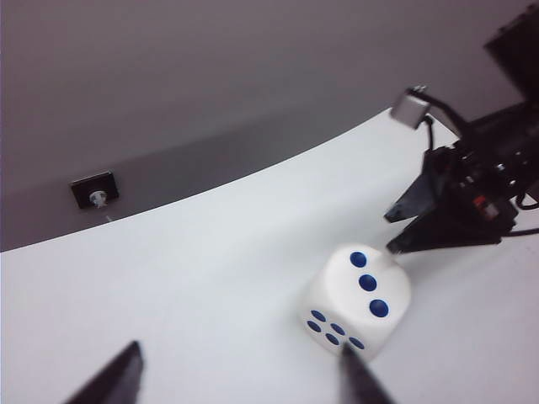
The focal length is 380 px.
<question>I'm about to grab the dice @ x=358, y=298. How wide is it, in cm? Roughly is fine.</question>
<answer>roughly 8 cm</answer>
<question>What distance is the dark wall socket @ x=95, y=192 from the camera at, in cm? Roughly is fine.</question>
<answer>roughly 83 cm</answer>
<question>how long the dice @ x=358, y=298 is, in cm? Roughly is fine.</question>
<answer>roughly 11 cm</answer>
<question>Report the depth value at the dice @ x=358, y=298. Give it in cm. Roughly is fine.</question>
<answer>roughly 33 cm</answer>
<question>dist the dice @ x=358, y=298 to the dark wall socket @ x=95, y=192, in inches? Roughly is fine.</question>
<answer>roughly 27 in</answer>
